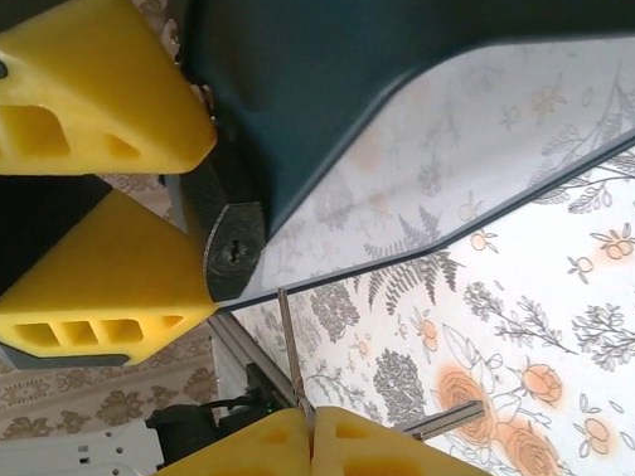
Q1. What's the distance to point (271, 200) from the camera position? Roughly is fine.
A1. ~10cm

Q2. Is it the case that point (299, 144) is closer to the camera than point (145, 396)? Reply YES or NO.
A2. YES

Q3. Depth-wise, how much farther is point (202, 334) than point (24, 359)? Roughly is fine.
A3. ~66cm

